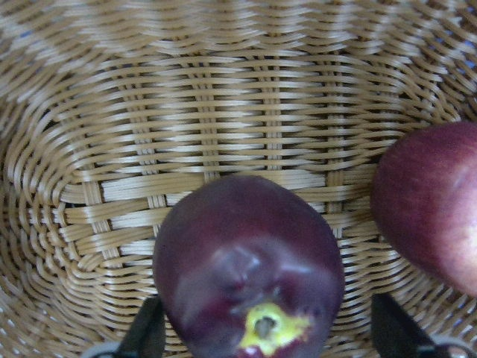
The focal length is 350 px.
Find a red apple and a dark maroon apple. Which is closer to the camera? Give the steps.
Red apple: at (432, 202), depth ≈ 13.9 cm
Dark maroon apple: at (250, 262), depth ≈ 11.1 cm
Depths: 11.1 < 13.9
Closer to the camera: dark maroon apple
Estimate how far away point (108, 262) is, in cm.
18.8
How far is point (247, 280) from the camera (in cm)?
10.9
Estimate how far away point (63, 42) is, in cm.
15.3
